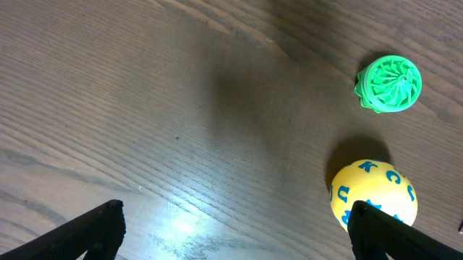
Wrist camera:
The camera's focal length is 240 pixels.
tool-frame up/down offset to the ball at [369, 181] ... down: 4.1 centimeters
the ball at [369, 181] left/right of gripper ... right
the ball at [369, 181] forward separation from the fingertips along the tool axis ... 7.3 centimeters
